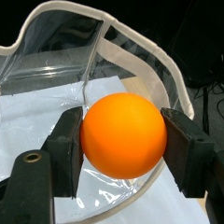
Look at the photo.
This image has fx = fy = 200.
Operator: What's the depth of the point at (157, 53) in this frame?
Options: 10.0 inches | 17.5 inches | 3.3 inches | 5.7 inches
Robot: 10.0 inches
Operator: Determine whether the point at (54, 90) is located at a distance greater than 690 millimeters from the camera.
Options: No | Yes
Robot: No
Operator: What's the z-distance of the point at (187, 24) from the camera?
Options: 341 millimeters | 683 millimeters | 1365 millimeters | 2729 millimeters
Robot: 1365 millimeters
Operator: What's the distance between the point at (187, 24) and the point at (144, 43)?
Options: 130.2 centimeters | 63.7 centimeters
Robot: 130.2 centimeters
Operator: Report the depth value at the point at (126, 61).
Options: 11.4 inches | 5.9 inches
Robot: 11.4 inches
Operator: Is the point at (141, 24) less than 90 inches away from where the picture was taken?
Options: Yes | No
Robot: Yes
